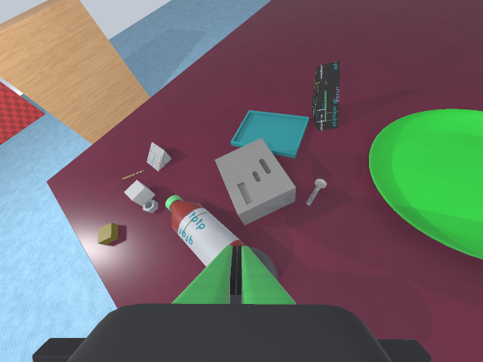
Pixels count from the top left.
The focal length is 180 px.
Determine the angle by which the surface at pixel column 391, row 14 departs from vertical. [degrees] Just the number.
90
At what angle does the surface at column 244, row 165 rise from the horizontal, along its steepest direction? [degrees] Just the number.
0
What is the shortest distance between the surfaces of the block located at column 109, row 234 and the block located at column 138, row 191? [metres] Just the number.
0.061
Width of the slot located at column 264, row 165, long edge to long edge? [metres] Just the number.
0.010
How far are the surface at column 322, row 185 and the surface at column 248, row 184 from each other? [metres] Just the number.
0.132
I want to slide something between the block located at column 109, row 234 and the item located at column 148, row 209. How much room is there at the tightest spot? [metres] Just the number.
0.069
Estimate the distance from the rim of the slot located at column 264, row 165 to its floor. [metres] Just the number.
0.018
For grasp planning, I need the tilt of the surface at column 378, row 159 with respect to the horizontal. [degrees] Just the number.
24
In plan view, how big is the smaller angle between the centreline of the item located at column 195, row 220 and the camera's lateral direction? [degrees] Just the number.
42
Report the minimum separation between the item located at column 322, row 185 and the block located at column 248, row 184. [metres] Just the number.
0.019
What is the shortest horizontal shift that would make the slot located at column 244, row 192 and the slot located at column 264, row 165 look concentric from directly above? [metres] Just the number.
0.061
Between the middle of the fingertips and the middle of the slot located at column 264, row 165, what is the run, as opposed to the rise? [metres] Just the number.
0.165
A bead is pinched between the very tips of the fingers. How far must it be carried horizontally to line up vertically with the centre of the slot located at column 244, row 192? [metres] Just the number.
0.117
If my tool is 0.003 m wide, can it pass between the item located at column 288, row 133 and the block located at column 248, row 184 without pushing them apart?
yes
